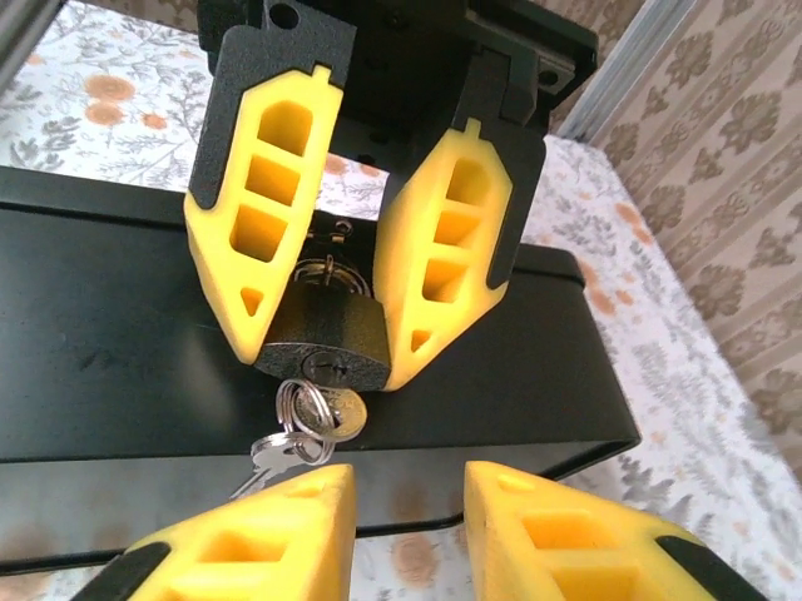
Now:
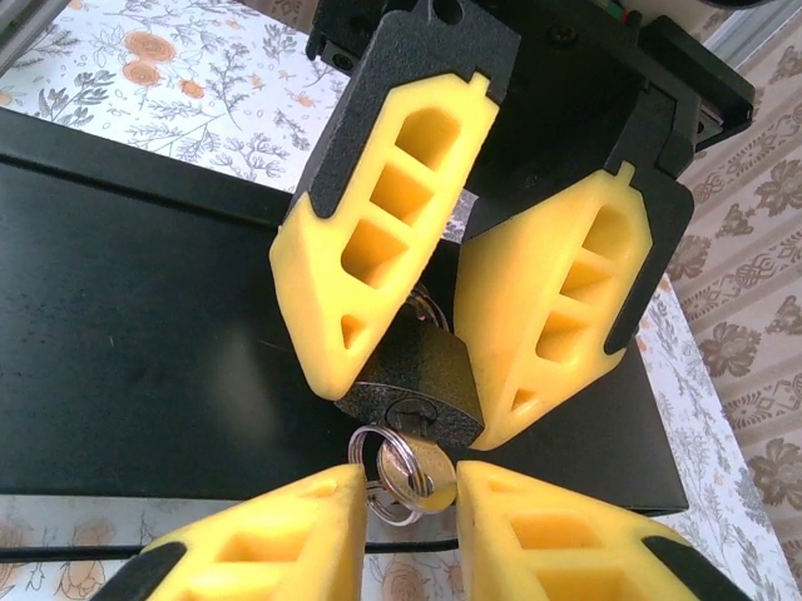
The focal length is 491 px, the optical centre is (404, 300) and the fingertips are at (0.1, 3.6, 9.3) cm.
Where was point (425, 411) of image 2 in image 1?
[338, 362]
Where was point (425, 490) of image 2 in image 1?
[332, 422]
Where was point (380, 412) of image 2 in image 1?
[295, 368]
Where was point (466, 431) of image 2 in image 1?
[376, 374]
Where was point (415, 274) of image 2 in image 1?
[298, 245]
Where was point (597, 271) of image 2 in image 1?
[469, 217]
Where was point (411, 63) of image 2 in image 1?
[256, 67]
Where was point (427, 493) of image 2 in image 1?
[335, 425]
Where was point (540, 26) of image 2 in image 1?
[375, 15]
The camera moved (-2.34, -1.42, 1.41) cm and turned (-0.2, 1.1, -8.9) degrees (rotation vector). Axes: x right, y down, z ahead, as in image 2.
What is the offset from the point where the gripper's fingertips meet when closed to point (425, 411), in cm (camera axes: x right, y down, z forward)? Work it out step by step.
In image 1: (338, 362)
Lens distortion: small
With the camera's turn undone = (338, 362) rotated by (0.2, -1.1, 8.9) degrees = (320, 349)
Shift in x = 320 - 425 = -105 px
Pixels from centre = 320 - 404 = -84 px
Depth = (focal length * move right - pixels from centre * move ahead) / shift = (491 * (-2.34) - (-84) * 1.41) / (-105) = (-1148.94 - (-118.44)) / (-105) = -1030.5 / (-105) = 9.8 cm
Right of the camera = (x - centre x) * depth / focal length = (425 - 404) * 9.8 / 491 = 0.4 cm
Down from the camera = (y - centre y) * depth / focal length = (411 - 300) * 9.8 / 491 = 2.2 cm
From the fingertips = (right, down, depth) - fingertips = (0.4, 2.2, 9.8) - (0.1, 3.6, 9.3) = (0.3, -1.4, 0.5) cm
If I closed now, would that point be between the fingertips? maybe
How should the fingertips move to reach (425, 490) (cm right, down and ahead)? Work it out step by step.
In image 1: (332, 422)
Lens distortion: small
With the camera's turn undone = (332, 422) rotated by (0.2, -1.1, 8.9) degrees = (304, 407)
Shift in x = 304 - 425 = -121 px
Pixels from centre = 304 - 404 = -100 px
Depth = (focal length * move right - pixels from centre * move ahead) / shift = (491 * (-2.34) - (-100) * 1.41) / (-121) = (-1148.94 - (-141)) / (-121) = -1007.94 / (-121) = 8.3 cm
Right of the camera = (x - centre x) * depth / focal length = (425 - 404) * 8.3 / 491 = 0.4 cm
Down from the camera = (y - centre y) * depth / focal length = (490 - 300) * 8.3 / 491 = 3.2 cm
From the fingertips = (right, down, depth) - fingertips = (0.4, 3.2, 8.3) - (0.1, 3.6, 9.3) = (0.3, -0.4, -1.0) cm
If I closed now, would that point be between the fingertips? yes
